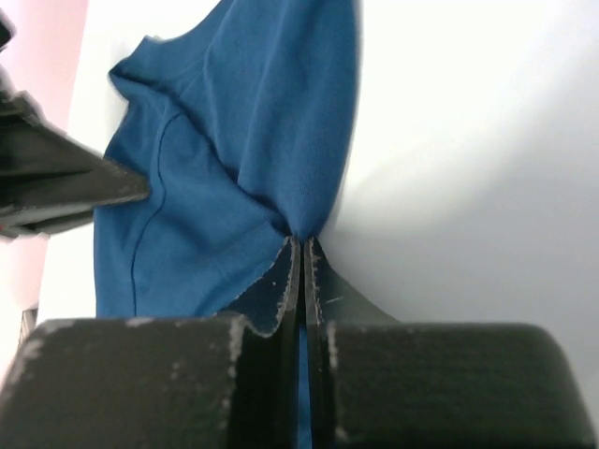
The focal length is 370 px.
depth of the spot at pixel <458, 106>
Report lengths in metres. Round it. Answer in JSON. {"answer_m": 0.13}
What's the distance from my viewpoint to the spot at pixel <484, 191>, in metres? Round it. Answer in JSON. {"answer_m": 0.13}
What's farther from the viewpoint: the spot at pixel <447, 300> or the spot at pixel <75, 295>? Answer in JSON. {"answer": "spot at pixel <75, 295>"}
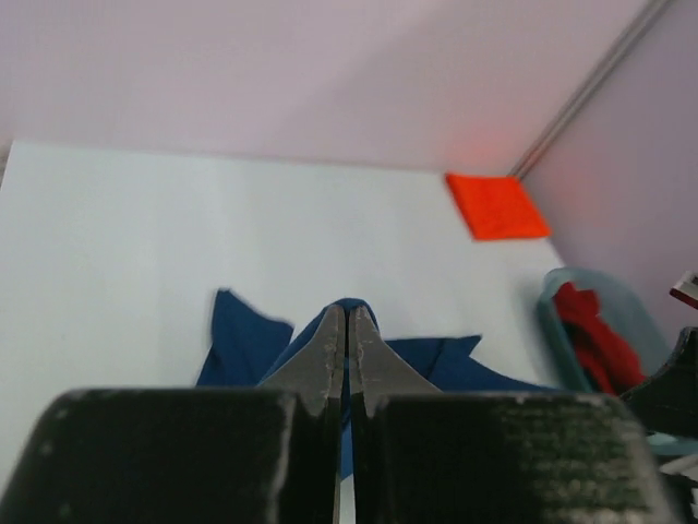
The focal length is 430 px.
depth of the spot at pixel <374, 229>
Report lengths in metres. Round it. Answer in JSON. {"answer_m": 0.86}
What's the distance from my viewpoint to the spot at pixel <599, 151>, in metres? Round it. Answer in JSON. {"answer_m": 0.94}
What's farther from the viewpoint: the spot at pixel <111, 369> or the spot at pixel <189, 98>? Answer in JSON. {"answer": "spot at pixel <189, 98>"}
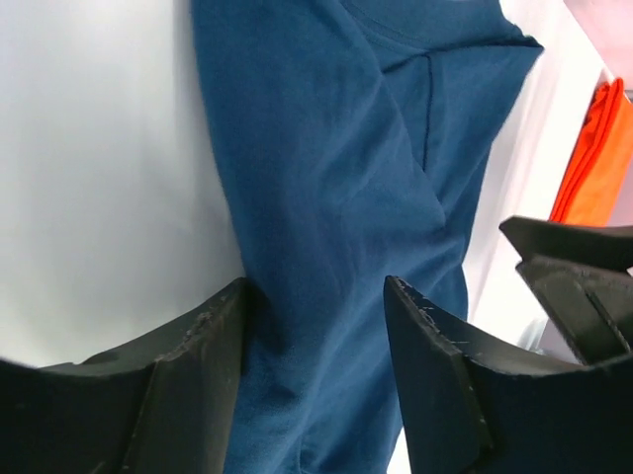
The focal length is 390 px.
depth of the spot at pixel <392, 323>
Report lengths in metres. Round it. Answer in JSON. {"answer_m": 0.14}
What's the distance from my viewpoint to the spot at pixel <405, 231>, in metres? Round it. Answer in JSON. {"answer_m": 0.19}
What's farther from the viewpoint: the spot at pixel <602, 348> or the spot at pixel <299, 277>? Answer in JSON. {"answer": "spot at pixel <602, 348>"}
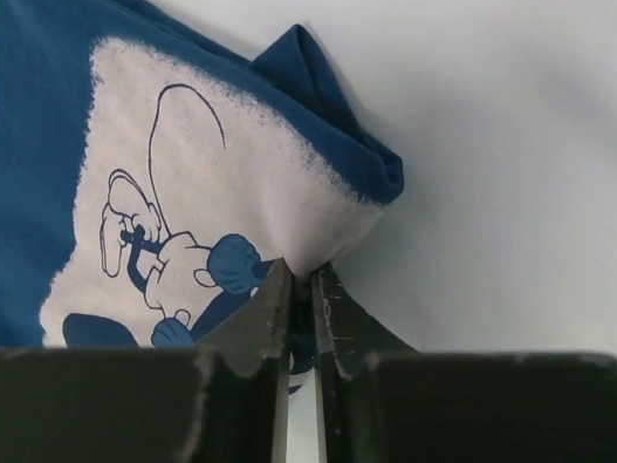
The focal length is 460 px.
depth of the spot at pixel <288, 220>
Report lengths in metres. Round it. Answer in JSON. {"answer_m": 0.14}
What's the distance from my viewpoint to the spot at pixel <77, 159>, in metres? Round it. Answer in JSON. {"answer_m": 0.20}
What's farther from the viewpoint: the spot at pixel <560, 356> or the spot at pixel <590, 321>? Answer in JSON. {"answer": "spot at pixel <590, 321>"}
